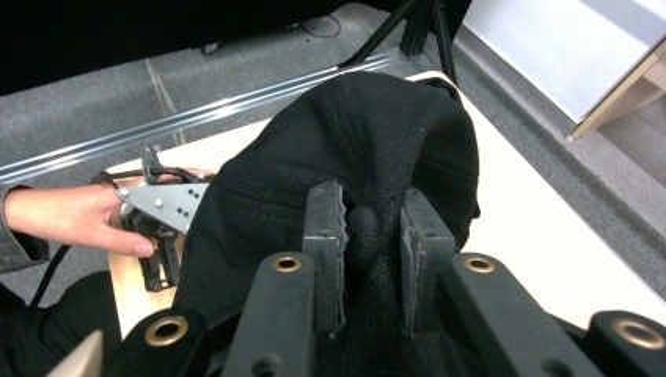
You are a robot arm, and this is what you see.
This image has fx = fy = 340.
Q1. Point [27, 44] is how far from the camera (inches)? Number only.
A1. 45.5

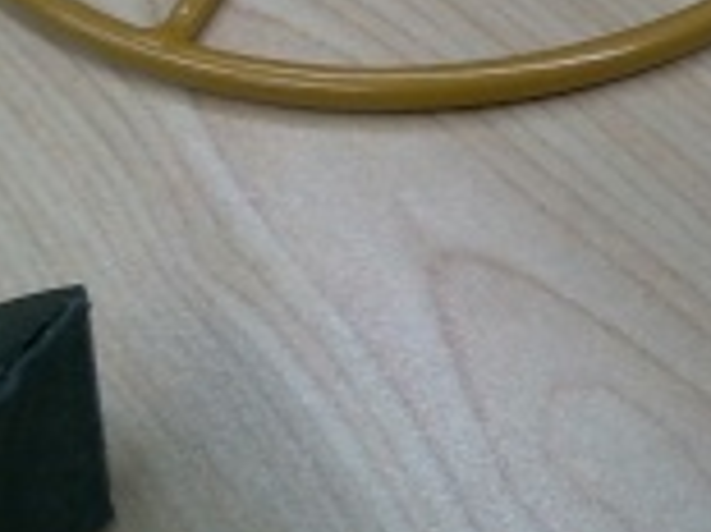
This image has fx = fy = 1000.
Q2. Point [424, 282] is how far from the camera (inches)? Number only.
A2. 4.3

